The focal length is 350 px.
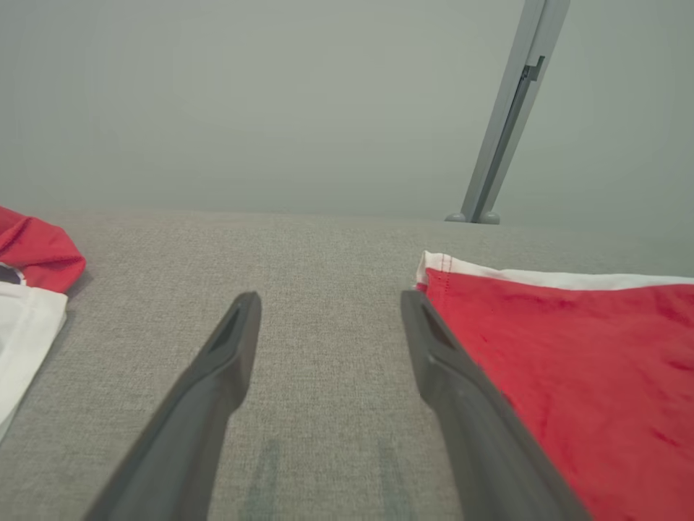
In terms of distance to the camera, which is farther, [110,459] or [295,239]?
[295,239]

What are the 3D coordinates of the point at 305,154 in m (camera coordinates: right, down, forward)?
(-0.068, -0.173, 0.588)

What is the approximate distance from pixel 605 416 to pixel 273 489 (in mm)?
145

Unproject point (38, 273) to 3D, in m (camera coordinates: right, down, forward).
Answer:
(-0.182, 0.008, 0.201)

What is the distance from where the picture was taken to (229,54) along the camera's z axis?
50.1 centimetres

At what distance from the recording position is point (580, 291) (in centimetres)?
21.7

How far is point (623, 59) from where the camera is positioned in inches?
21.78

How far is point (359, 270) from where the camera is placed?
263 millimetres

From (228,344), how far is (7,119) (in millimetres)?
687

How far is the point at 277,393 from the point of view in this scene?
6.59 inches

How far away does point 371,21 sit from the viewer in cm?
49.6

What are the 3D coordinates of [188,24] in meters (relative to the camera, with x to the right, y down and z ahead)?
(-0.213, -0.316, 0.476)

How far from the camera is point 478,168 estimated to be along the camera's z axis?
0.63m

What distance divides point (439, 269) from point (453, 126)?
44.8 cm

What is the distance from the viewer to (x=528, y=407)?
158mm

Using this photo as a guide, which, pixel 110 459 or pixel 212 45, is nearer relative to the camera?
pixel 110 459

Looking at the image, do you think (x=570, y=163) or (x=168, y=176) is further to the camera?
(x=570, y=163)

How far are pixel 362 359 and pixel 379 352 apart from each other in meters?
0.01

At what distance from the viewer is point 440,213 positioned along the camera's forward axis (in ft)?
2.21

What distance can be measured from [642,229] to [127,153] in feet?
3.21

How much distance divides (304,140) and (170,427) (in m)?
0.56

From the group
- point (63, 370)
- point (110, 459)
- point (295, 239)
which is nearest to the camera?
point (110, 459)

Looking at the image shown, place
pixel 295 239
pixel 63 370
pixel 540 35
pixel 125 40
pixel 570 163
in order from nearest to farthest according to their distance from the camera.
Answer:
pixel 63 370, pixel 295 239, pixel 125 40, pixel 540 35, pixel 570 163
